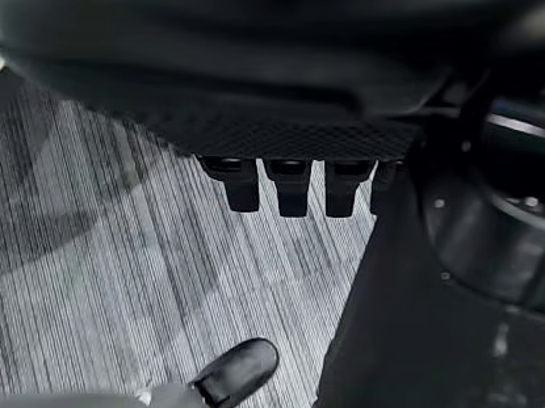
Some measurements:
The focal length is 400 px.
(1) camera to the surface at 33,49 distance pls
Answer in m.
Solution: Around 0.064 meters
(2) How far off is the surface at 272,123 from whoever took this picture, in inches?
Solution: Around 2.9 inches
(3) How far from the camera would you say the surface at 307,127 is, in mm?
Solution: Around 73 millimeters
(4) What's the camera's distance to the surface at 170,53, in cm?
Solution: Around 5.8 centimeters
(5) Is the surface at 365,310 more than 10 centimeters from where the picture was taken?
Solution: No
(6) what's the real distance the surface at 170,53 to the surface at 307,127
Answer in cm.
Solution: Around 2.5 centimeters
